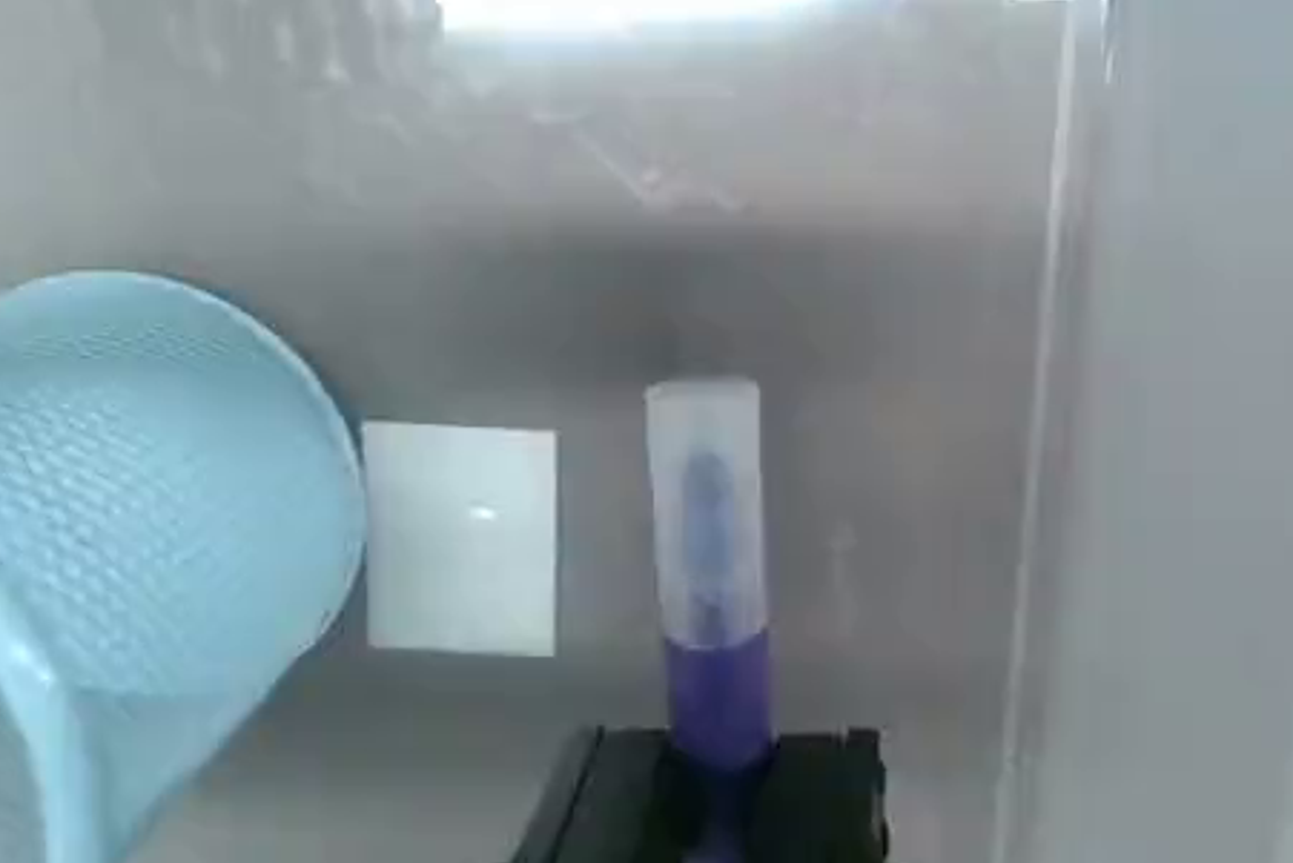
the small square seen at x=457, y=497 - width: 34 mm
